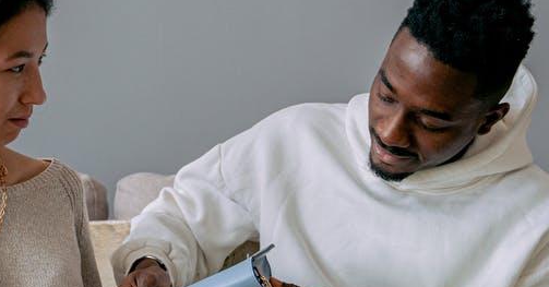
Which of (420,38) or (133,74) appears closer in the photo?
(420,38)

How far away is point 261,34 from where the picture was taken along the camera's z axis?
246 centimetres

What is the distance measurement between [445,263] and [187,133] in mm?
1069

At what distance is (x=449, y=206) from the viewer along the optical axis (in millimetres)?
1594

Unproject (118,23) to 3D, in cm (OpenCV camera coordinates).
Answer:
(-39, -30, 241)

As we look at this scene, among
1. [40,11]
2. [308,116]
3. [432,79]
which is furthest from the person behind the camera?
[308,116]

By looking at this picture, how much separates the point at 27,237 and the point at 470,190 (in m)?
0.74

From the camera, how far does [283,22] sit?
2459mm

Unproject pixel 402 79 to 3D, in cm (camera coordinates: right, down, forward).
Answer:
(19, -10, 144)

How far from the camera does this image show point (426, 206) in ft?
5.24

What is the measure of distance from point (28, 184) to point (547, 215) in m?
0.82

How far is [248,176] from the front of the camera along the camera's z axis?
1661 mm

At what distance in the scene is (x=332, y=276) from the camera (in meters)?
1.59

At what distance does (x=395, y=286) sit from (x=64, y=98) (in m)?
1.16

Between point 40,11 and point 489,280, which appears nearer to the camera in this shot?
point 40,11

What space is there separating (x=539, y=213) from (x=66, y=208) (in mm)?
765

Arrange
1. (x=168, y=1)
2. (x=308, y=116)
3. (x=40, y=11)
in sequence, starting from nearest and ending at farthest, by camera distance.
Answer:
(x=40, y=11) < (x=308, y=116) < (x=168, y=1)

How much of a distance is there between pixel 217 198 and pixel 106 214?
1.83 ft

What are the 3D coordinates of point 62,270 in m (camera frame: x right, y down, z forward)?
(-0.28, 0.17, 1.25)

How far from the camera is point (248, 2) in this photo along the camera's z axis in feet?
8.01

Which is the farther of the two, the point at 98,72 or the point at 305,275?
the point at 98,72

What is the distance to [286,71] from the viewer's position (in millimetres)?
2484

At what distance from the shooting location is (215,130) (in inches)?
97.7
